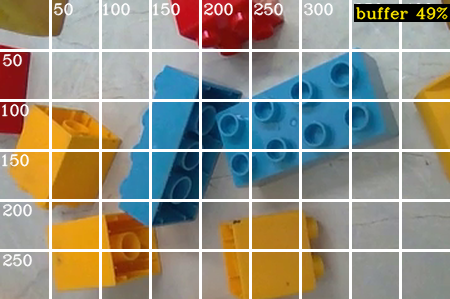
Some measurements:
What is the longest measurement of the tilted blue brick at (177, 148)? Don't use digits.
Sixty-two millimetres.
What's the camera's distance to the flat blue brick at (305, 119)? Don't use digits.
One hundred eighty-one millimetres.
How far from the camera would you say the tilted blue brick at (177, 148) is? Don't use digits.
One hundred ninety-three millimetres.
